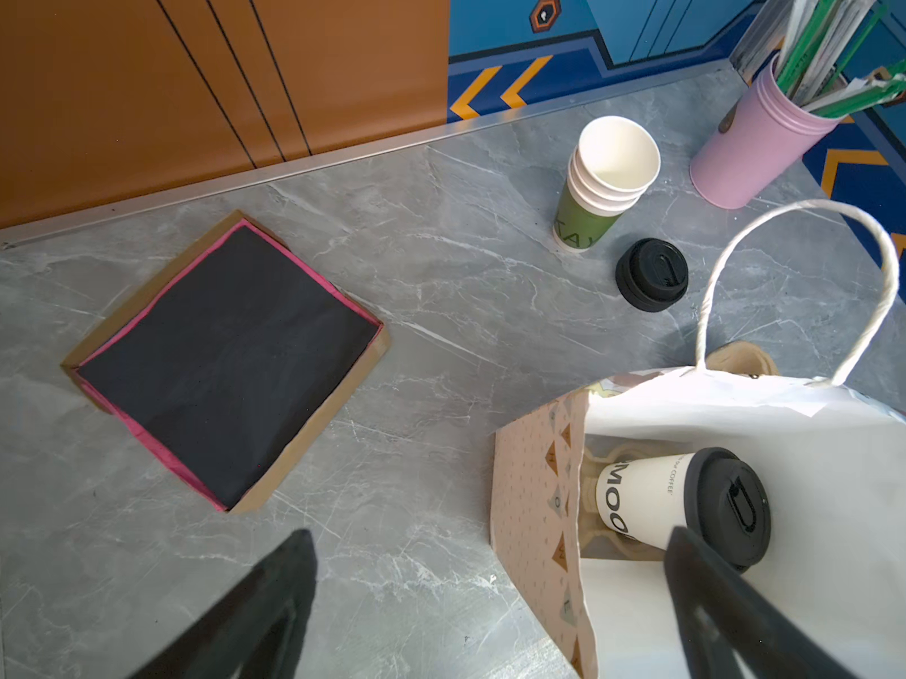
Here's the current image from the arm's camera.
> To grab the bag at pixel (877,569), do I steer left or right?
Right.
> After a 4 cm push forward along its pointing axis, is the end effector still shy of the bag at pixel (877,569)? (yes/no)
Yes.
